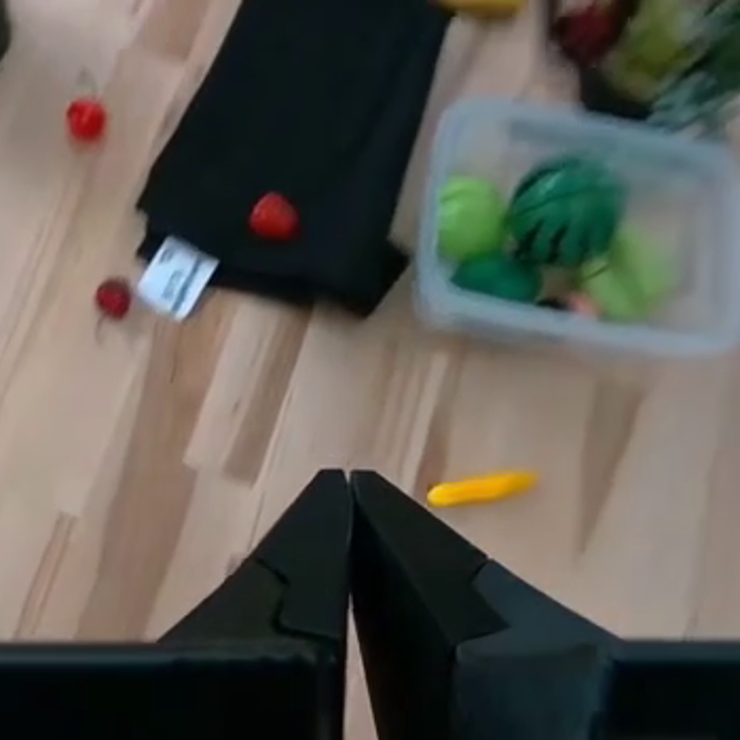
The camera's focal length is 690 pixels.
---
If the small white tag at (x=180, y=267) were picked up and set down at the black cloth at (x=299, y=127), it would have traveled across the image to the right.
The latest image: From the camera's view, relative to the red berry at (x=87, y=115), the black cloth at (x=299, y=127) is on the right.
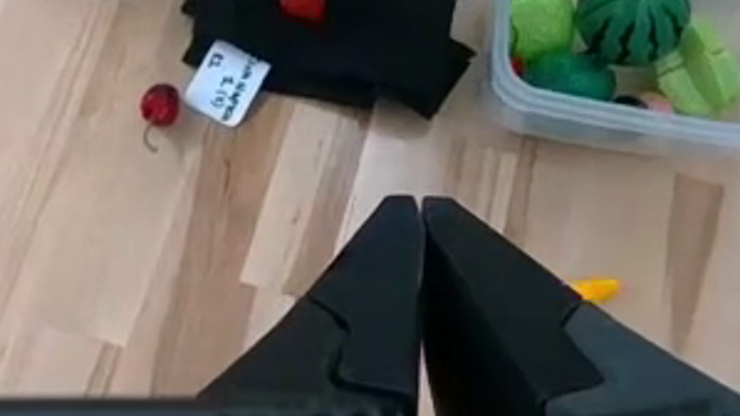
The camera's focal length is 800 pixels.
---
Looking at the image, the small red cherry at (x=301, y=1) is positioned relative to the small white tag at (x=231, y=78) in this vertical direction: up.
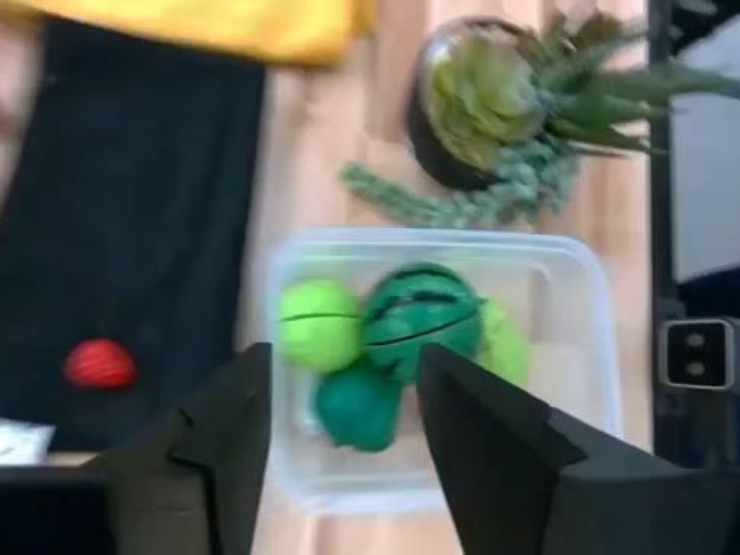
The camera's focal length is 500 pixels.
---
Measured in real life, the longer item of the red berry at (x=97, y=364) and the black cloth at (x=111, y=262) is the black cloth.
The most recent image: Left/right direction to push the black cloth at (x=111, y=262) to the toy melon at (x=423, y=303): right.
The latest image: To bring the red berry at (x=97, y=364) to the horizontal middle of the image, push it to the right.
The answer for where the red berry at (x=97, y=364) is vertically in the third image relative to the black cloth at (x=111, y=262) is down.
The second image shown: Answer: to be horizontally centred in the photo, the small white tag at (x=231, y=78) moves right.
